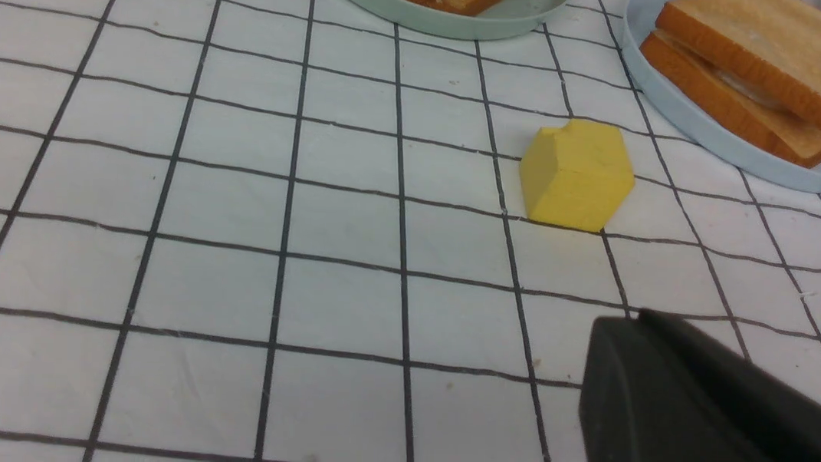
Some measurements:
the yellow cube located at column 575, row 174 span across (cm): 5
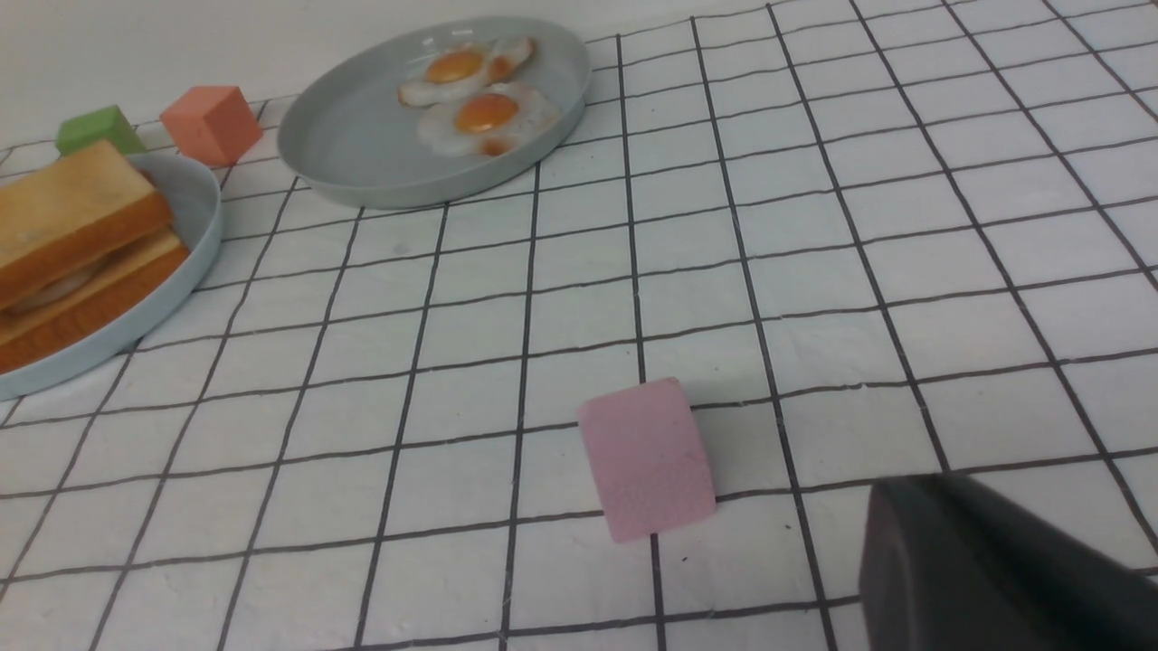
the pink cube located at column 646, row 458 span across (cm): 3
